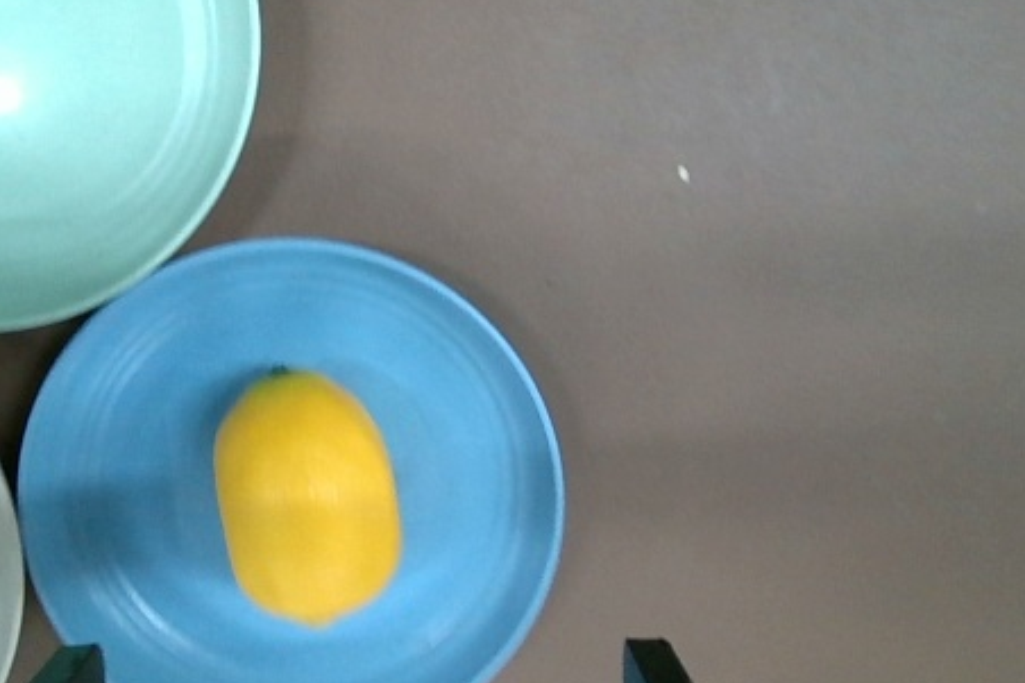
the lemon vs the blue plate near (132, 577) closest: lemon
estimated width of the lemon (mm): 57
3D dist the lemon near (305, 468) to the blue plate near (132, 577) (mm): 105
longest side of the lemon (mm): 84
